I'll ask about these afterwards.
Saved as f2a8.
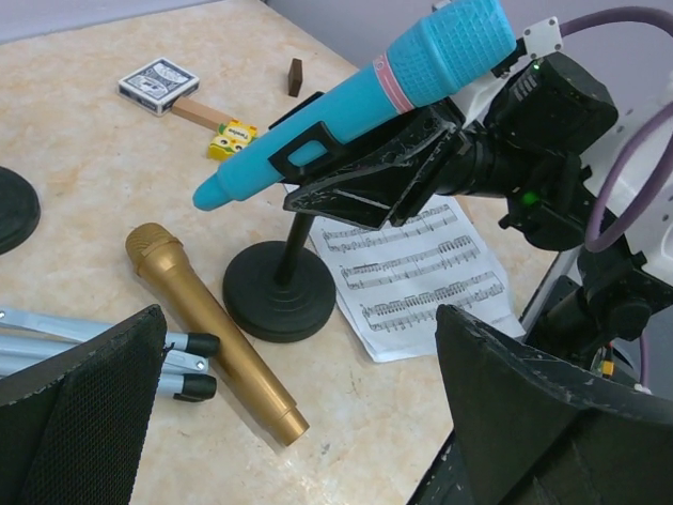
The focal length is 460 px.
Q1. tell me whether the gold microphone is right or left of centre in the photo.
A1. Left.

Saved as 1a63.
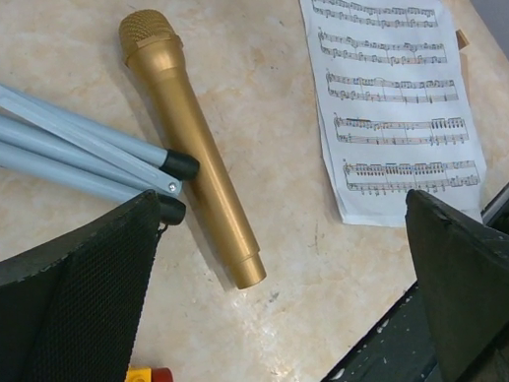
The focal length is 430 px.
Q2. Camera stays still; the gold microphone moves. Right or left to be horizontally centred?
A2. Right.

